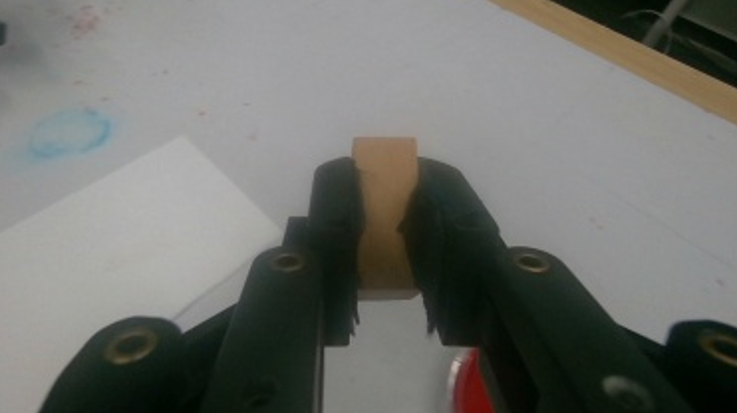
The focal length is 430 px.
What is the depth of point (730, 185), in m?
0.302
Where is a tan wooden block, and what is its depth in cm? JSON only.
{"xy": [382, 209], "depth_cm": 9.9}
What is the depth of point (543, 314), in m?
0.061
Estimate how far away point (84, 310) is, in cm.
21.3
